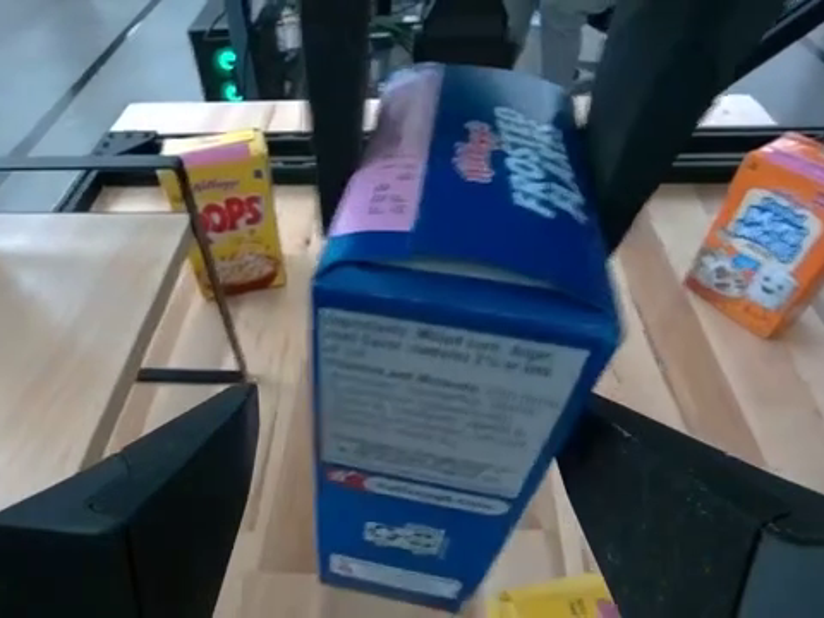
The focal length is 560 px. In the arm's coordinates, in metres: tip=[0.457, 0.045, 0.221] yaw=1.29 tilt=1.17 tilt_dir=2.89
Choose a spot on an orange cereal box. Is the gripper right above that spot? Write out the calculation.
Orange cereal box: pixel (809, 194)
Going straight down, the gripper lands at: (412, 410)
Gap right in the picture ~ 0.261 m
Gap up in the picture ~ 0.231 m
Picture right, in the arm's axes = (cos(yaw), sin(yaw)) = (cos(1.29), sin(1.29)) = (0.277, 0.961)
Picture up, in the arm's axes = (-sin(yaw), cos(yaw)) = (-0.961, 0.277)
Move = gap right * picture right + gap up * picture up = 0.261 * (0.277, 0.961) + 0.231 * (-0.961, 0.277) = (-0.150, 0.315) m
Target = tip + move = (0.457, 0.045) + (-0.150, 0.315) = (0.307, 0.360) m
Distance to move = sqrt((-0.150)**2 + 0.315**2) = 0.349 m
Lined up (within 0.02 m)? 0.349 >= 0.02, so no
